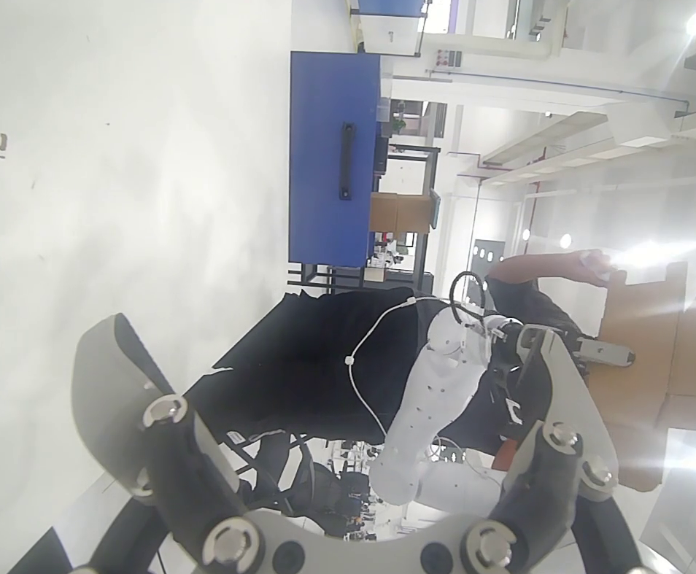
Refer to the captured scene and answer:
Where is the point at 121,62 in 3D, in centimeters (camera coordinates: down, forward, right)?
(-15.1, 24.3, -15.3)

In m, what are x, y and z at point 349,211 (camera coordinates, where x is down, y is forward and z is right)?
(-0.150, 0.709, 0.003)

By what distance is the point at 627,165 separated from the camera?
228.95 inches

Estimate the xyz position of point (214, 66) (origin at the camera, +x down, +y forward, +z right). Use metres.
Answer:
(-0.224, 0.371, -0.136)

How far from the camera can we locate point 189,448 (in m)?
0.077

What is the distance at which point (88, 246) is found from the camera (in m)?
0.223

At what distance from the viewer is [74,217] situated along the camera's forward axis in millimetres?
212

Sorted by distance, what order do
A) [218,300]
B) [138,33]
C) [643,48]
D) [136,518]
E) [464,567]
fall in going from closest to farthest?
1. [464,567]
2. [136,518]
3. [138,33]
4. [218,300]
5. [643,48]

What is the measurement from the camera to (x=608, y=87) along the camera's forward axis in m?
5.076

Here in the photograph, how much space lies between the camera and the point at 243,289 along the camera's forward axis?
48.4cm

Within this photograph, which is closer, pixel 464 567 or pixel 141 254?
pixel 464 567

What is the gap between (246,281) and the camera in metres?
0.493

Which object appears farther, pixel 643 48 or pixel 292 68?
pixel 643 48

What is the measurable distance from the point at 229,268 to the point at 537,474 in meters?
0.412

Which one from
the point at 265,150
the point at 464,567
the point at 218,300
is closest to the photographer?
the point at 464,567

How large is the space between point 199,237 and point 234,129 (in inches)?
6.07

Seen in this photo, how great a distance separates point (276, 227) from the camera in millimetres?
612

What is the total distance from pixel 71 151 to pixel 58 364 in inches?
4.90

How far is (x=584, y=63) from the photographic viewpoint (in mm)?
5128

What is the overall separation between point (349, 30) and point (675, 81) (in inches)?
187.19

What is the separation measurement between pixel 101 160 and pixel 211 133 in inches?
6.35

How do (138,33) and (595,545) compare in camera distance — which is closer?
(595,545)
